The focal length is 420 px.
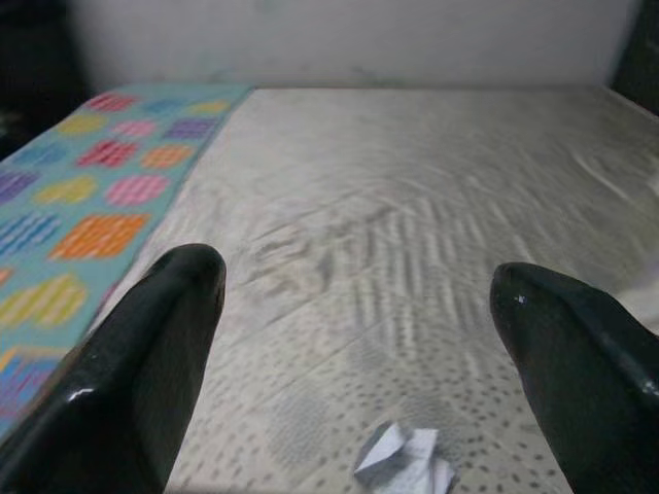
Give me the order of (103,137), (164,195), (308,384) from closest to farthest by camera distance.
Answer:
(308,384) → (164,195) → (103,137)

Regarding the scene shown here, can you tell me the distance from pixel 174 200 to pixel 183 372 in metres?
0.85

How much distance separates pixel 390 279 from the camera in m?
0.65

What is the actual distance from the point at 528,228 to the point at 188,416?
78.1cm

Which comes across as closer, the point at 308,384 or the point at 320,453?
the point at 320,453

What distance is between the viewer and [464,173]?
931 millimetres

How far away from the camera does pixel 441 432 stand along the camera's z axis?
1.481ft

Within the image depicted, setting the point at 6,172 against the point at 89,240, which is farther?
the point at 6,172

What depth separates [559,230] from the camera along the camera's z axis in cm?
75.6

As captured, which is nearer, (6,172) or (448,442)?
(448,442)

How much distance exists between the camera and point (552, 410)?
0.08 meters

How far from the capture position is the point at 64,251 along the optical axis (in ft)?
2.41

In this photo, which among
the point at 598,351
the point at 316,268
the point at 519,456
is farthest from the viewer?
the point at 316,268

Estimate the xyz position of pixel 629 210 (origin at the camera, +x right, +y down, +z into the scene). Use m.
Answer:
(0.583, -0.074, 0.811)

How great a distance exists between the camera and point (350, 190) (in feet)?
2.87

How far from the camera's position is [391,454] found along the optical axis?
15.50 inches

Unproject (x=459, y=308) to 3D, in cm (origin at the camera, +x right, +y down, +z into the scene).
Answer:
(18.3, 8.7, 59.7)

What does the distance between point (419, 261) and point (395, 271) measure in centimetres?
4.8

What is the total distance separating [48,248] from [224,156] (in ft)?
1.42

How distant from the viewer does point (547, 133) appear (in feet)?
3.63

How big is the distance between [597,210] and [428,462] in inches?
25.78

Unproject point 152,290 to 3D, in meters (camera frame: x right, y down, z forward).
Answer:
(-0.033, 0.008, 0.075)

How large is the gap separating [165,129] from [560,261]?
1.02 metres
